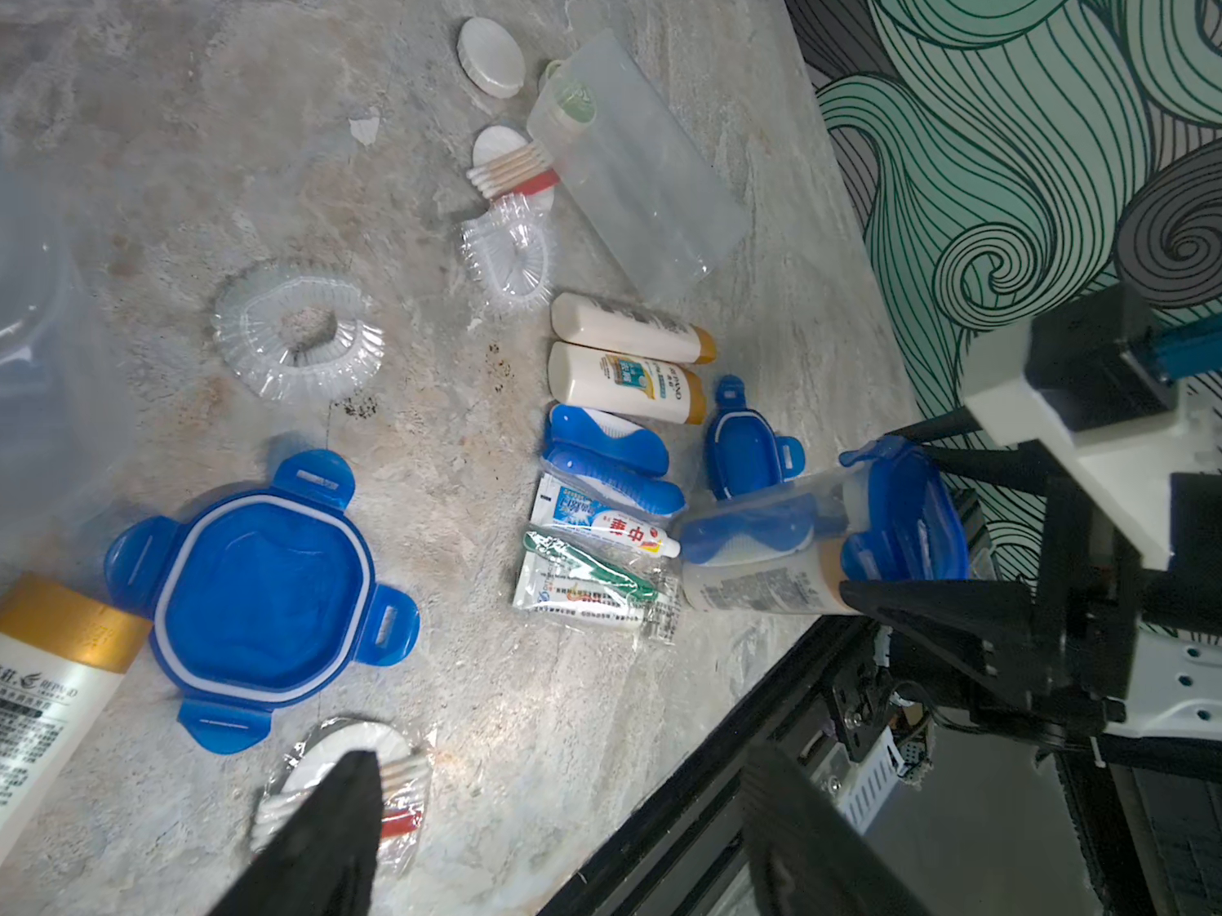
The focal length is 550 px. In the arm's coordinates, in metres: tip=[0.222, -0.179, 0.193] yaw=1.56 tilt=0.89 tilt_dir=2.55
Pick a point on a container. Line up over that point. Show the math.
Container: at (264, 600)
Spot straight below the gripper: (331, 663)
Gap right in the picture ~ -0.028 m
Gap up in the picture ~ 0.026 m
Picture right, in the arm's axes = (cos(yaw), sin(yaw)) = (cos(1.56), sin(1.56)) = (0.011, 1.000)
Picture up, in the arm's axes = (-sin(yaw), cos(yaw)) = (-1.000, 0.011)
Move = gap right * picture right + gap up * picture up = -0.028 * (0.011, 1.000) + 0.026 * (-1.000, 0.011) = (-0.026, -0.028) m
Goal = tip + move = (0.222, -0.179) + (-0.026, -0.028) = (0.196, -0.207) m
Length of the move = sqrt((-0.026)**2 + (-0.028)**2) = 0.038 m
Lined up to begin with (within 0.02 m)? 0.038 >= 0.02, so no
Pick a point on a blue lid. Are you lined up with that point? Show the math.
Blue lid: at (753, 457)
Spot straight below the gripper: (331, 663)
Gap right in the picture ~ 0.305 m
Gap up in the picture ~ 0.125 m
Picture right, in the arm's axes = (cos(yaw), sin(yaw)) = (cos(1.56), sin(1.56)) = (0.011, 1.000)
Picture up, in the arm's axes = (-sin(yaw), cos(yaw)) = (-1.000, 0.011)
Move = gap right * picture right + gap up * picture up = 0.305 * (0.011, 1.000) + 0.125 * (-1.000, 0.011) = (-0.122, 0.306) m
Goal = tip + move = (0.222, -0.179) + (-0.122, 0.306) = (0.100, 0.127) m
Length of the move = sqrt((-0.122)**2 + 0.306**2) = 0.329 m
Lined up (within 0.02 m)? 0.329 >= 0.02, so no
